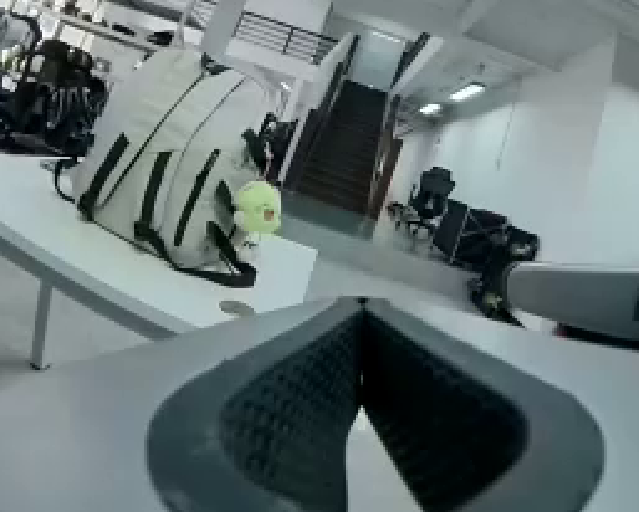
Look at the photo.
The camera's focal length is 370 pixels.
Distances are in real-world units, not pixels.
### how far away is point (501, 406) from point (593, 98)
Tell me briefly.
Point (593, 98) and point (501, 406) are 3.87 metres apart.

### how far away is point (329, 277) from point (65, 309)
Tell me briefly.
Point (65, 309) and point (329, 277) are 2.21 metres apart.

### how far away is point (75, 297) from point (520, 128)
Tell me briefly.
Point (520, 128) and point (75, 297) are 4.54 metres apart.

### depth from camera for point (501, 406)
Tell me briefly.
The camera is separated from point (501, 406) by 0.07 metres.

### Point (329, 277) closer than 1 metre to the lens? Write 1 for yes and 0 for no.
0

